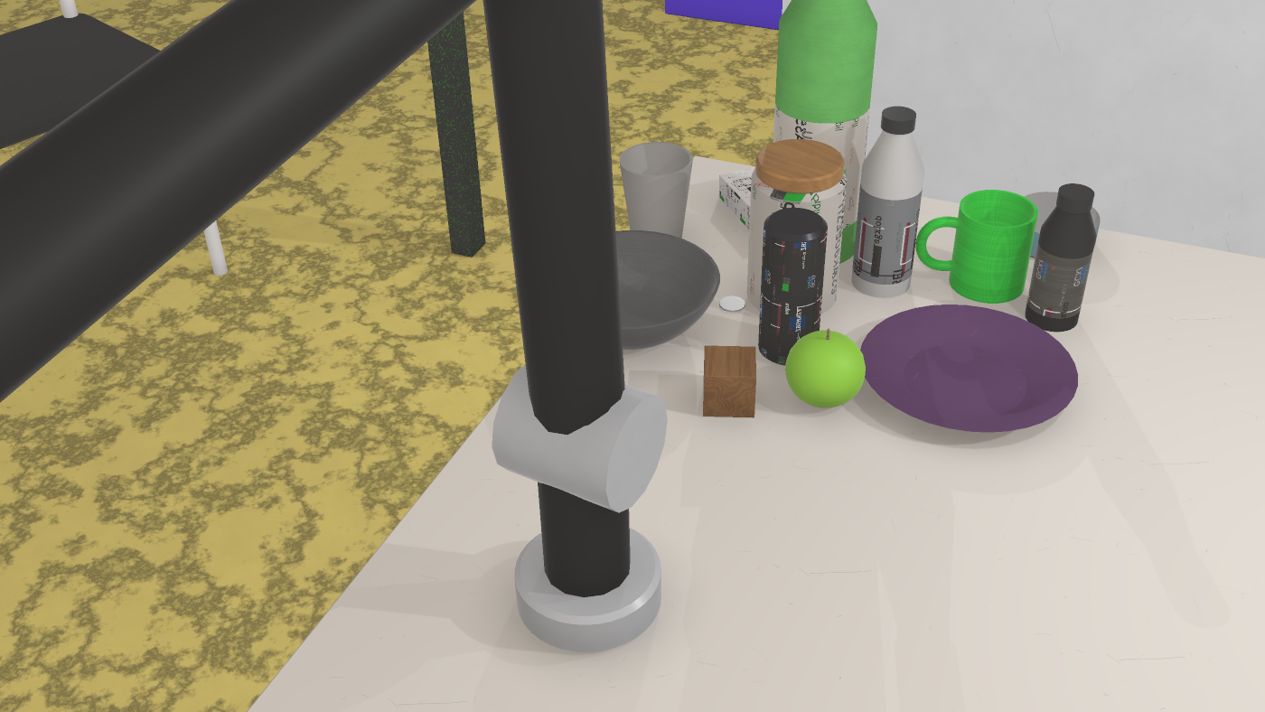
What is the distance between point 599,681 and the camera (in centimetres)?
90.3

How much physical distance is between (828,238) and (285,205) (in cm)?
207.9

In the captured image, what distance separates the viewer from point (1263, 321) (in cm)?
122.6

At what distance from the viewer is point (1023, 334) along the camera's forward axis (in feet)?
3.903

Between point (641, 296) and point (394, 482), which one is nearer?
point (641, 296)

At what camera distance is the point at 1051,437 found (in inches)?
43.27

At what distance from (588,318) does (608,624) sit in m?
0.239

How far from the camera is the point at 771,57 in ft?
11.894

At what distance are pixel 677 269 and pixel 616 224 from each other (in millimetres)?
1682

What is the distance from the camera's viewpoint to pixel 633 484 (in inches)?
33.96

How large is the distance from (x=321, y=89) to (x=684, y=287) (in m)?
0.751

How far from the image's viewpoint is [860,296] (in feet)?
4.167

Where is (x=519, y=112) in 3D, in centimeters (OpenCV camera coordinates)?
(-5.9, -12.6, 69.7)

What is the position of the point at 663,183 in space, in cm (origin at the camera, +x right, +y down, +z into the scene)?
(3.0, -16.4, 128.2)

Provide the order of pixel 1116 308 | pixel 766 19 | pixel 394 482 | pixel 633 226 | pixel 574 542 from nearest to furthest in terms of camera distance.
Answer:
pixel 574 542, pixel 1116 308, pixel 633 226, pixel 394 482, pixel 766 19

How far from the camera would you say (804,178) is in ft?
3.779

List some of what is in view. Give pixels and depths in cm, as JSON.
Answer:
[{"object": "can", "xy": [791, 280], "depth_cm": 112.7}]

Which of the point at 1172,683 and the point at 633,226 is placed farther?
the point at 633,226
